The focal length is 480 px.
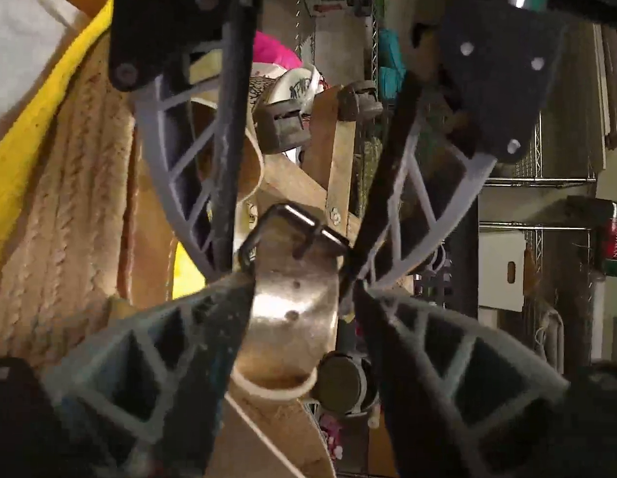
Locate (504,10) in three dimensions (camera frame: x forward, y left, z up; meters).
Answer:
(0.093, -0.042, 0.048)

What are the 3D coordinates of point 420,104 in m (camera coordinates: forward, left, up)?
(0.104, -0.025, 0.030)

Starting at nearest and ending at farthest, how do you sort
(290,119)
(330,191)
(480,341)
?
(480,341)
(290,119)
(330,191)

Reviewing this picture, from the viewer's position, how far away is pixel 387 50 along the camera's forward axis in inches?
89.90

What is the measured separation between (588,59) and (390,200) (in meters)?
2.43

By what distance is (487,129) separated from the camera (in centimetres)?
10.4

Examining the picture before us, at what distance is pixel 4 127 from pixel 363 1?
2.49m

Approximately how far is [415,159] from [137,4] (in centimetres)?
7.2

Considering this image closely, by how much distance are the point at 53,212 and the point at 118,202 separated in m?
0.02

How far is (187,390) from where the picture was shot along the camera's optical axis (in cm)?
8.3

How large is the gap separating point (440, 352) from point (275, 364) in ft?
0.15

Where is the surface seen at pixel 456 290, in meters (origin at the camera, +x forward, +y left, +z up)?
(0.791, -0.243, -0.087)

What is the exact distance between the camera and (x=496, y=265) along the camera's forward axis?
2.09m

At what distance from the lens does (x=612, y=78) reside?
6.348ft

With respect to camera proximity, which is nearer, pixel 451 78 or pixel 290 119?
pixel 451 78

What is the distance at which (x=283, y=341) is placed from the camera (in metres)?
0.12

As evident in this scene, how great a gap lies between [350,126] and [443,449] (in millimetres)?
476

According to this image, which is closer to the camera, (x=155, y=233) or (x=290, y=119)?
(x=155, y=233)

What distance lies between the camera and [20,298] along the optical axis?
0.513 ft

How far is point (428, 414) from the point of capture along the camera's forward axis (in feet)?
0.27

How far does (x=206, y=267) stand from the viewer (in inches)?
5.14

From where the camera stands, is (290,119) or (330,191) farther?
(330,191)

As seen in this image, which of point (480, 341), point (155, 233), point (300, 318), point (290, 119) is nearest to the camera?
point (480, 341)
